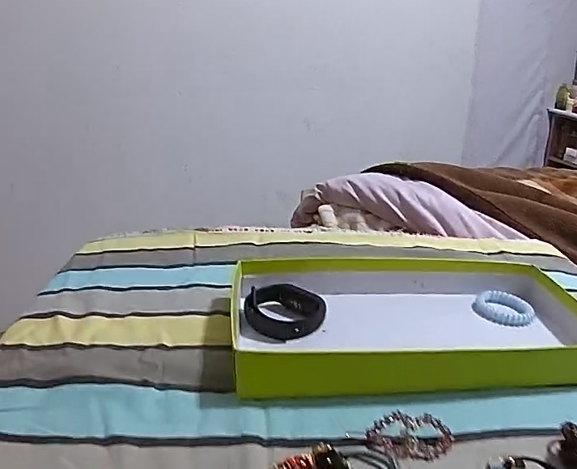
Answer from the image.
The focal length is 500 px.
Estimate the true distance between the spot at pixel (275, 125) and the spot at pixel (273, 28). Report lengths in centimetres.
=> That's roughly 30.8 cm.
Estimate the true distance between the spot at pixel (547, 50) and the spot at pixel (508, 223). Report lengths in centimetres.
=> That's roughly 191.1 cm.
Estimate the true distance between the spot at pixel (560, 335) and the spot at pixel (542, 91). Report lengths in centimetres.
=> That's roughly 228.9 cm.
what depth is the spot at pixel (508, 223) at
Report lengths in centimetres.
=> It's roughly 76.8 cm from the lens.
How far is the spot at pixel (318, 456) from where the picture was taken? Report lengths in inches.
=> Roughly 8.8 in from the viewpoint.
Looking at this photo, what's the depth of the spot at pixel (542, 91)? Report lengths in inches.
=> Around 87.9 in.
